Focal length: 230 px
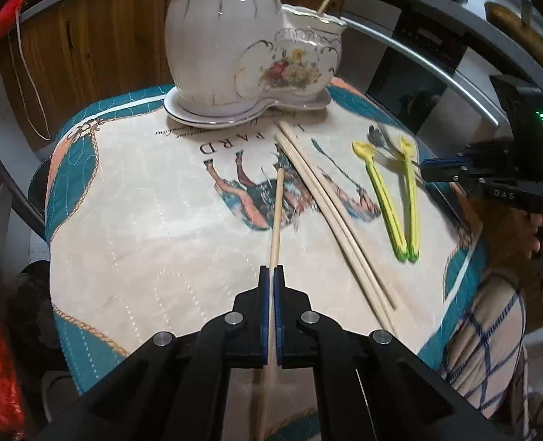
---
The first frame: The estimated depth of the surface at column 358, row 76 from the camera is 53.3cm.
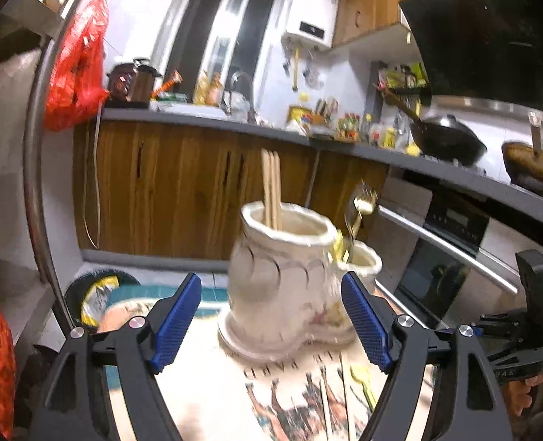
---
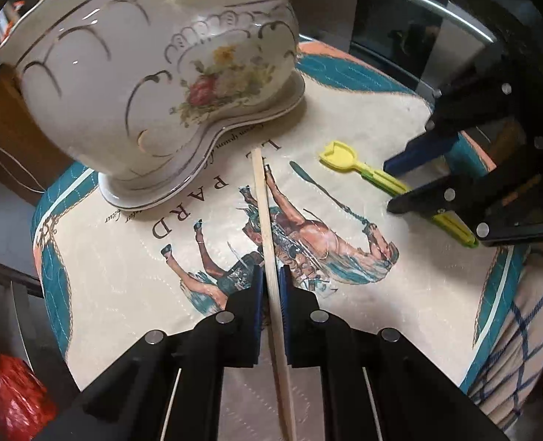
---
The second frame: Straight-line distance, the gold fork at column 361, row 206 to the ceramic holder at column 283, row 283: 16.4cm.
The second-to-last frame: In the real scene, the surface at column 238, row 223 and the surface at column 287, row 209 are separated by 90.1cm, point to point.
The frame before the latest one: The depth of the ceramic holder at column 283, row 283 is 17.4cm.
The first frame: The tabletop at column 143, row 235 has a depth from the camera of 12.8cm.
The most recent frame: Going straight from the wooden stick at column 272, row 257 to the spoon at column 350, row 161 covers 8.9cm.
